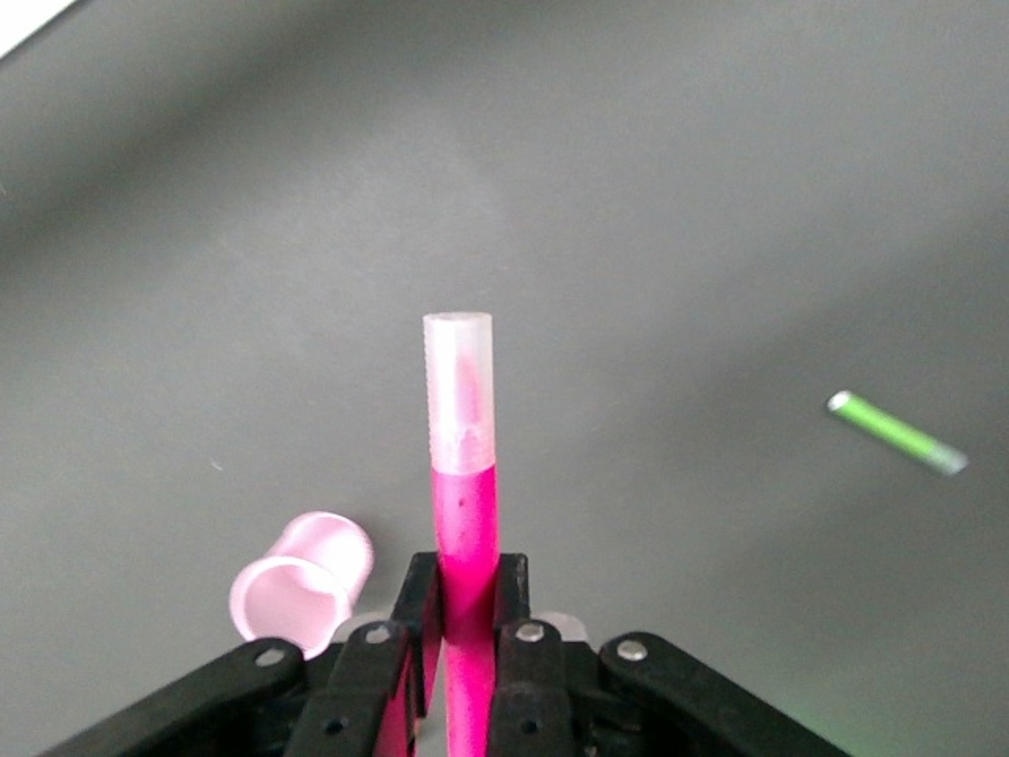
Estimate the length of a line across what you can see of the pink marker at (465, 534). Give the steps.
Real size ≈ 1.5 cm
Edge pixels: (435, 536), (498, 533)
Size in the image = √((498 - 435)² + (536 - 533)²) = 63 px
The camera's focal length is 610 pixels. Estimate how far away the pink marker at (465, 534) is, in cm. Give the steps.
Depth = focal length · real size / size in the image = 610 · 1.5 / 63 = 14.5 cm
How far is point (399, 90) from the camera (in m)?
0.495
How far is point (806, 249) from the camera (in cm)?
51.2
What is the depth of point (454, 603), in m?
0.147
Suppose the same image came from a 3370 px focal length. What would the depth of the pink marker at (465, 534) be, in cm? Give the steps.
Depth = focal length · real size / size in the image = 3370 · 1.5 / 63 = 80.2 cm
